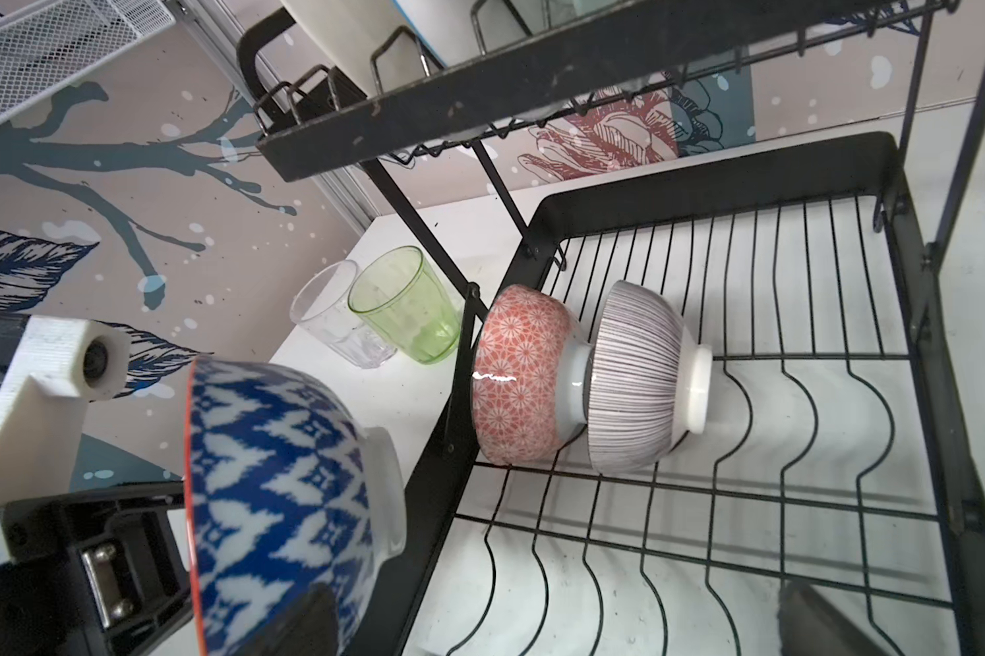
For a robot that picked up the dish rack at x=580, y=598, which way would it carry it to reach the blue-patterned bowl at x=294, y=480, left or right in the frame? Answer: left
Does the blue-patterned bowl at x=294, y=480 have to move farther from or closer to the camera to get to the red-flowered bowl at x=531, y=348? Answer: farther
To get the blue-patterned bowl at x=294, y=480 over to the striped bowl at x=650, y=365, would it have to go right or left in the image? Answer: right
